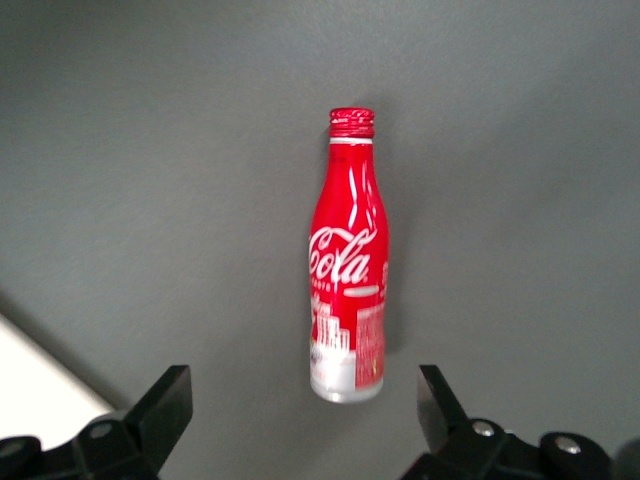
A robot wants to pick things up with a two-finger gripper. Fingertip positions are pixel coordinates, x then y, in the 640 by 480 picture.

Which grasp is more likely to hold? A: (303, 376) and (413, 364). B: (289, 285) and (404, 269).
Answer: B

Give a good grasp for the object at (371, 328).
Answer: [[294, 252], [401, 252]]

